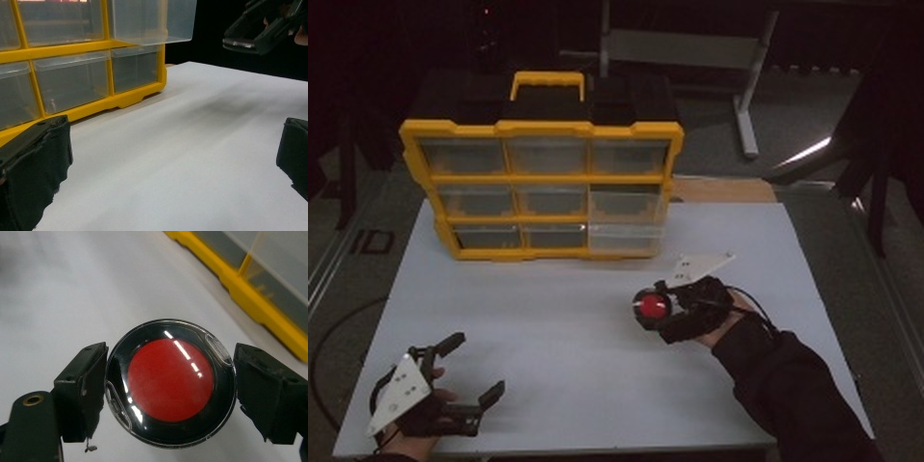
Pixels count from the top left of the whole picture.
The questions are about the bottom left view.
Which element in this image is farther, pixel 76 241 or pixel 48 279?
pixel 76 241

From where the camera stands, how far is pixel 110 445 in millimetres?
190

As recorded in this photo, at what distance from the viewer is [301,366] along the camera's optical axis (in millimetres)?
239

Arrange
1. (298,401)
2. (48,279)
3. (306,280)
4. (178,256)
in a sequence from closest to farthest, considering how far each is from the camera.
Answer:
(298,401) → (306,280) → (48,279) → (178,256)

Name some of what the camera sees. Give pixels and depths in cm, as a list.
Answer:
- round red-centred disc [170,380]: 8.0 cm

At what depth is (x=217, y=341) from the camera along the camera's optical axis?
8.7cm

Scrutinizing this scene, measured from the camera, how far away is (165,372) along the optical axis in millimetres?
81

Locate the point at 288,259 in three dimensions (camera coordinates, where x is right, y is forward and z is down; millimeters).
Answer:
(131, 206, -85)

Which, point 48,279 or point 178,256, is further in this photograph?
point 178,256

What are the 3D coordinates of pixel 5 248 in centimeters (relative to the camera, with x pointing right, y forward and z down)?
(-23.0, 31.5, -15.1)

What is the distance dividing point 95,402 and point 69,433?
1.4 cm

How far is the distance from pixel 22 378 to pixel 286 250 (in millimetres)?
295

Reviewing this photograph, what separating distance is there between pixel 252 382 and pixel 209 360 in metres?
0.018

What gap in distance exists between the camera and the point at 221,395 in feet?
0.256

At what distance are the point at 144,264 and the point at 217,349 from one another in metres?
0.261

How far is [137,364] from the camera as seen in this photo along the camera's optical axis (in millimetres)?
82

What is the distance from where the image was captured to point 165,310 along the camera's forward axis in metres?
0.270

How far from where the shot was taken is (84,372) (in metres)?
0.069
